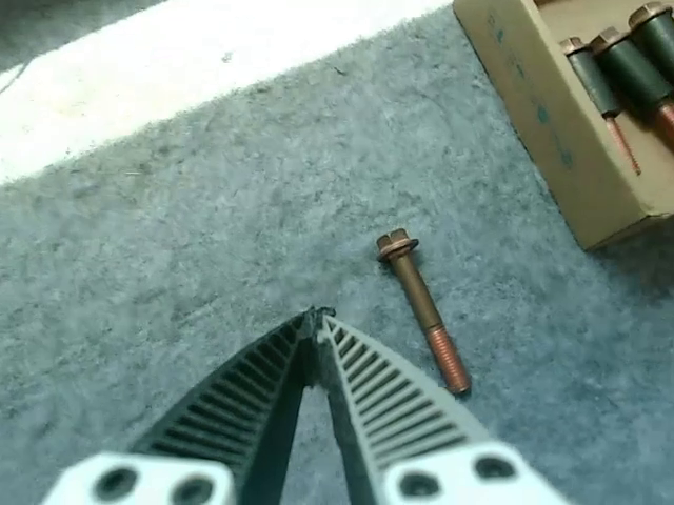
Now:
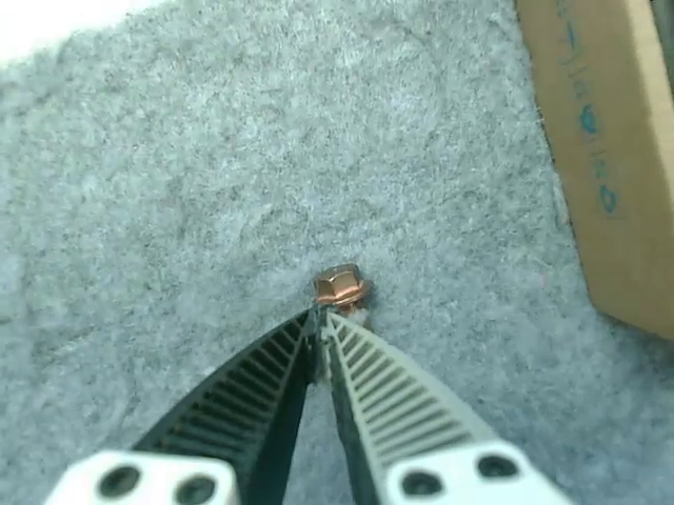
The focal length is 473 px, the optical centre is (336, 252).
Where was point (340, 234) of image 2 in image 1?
[391, 216]
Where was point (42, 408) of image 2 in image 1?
[182, 353]
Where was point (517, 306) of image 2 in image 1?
[526, 254]
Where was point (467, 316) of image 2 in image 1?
[490, 265]
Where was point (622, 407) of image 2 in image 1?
[626, 325]
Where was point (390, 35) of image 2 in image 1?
[412, 99]
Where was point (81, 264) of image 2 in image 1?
[216, 249]
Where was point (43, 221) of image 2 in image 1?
[192, 223]
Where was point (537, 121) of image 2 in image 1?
[515, 136]
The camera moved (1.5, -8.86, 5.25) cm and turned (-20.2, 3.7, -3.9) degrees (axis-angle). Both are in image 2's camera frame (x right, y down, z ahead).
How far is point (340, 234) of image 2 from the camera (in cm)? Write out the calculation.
Match in image 1: (391, 216)
Lens distortion: small
With the camera's turn undone = (391, 216) rotated by (20.2, -3.7, 3.9) degrees = (372, 40)
Parallax in y = 40 - 234 = -194 px
Pixels from centre = 40 - 252 = -212 px
Depth = (focal length * move down - pixels from centre * move ahead) / parallax = (473 * (-8.86) - (-212) * 5.25) / (-194) = (-4190.78 - (-1113)) / (-194) = -3077.78 / (-194) = 15.9 cm
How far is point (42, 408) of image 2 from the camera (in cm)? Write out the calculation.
Match in image 1: (182, 353)
Lens distortion: small
With the camera's turn undone = (182, 353) rotated by (20.2, -3.7, 3.9) degrees = (148, 173)
Parallax in y = 173 - 408 = -235 px
Pixels from centre = 173 - 252 = -79 px
Depth = (focal length * move down - pixels from centre * move ahead) / parallax = (473 * (-8.86) - (-79) * 5.25) / (-235) = (-4190.78 - (-414.75)) / (-235) = -3776.03 / (-235) = 16.1 cm
